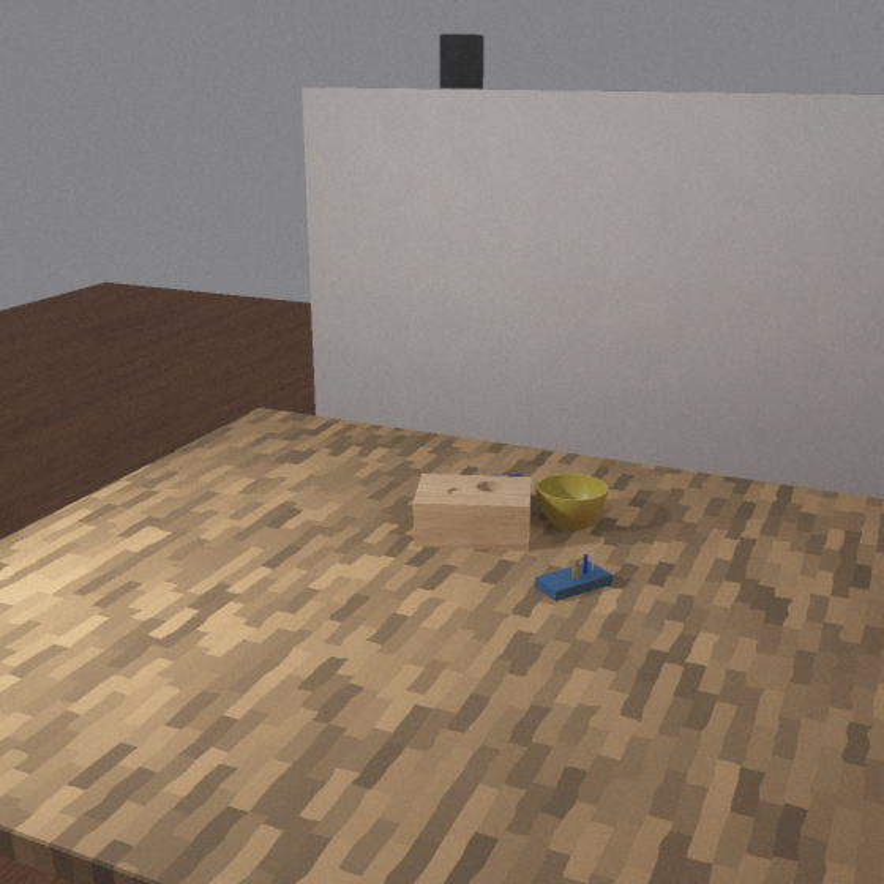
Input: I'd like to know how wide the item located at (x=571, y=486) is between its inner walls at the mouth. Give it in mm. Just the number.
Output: 82
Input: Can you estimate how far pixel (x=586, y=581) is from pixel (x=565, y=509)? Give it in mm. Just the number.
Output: 145
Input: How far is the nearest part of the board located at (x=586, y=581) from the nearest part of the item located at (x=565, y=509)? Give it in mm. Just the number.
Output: 95
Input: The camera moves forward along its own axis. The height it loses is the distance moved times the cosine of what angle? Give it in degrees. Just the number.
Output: 70
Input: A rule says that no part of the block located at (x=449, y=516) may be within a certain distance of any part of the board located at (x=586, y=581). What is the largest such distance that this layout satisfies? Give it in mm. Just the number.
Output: 78
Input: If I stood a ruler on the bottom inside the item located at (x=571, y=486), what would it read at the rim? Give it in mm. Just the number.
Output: 46
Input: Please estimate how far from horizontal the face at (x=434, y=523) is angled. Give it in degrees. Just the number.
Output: 90
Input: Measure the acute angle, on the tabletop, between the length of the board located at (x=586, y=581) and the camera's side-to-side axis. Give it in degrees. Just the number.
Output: 30
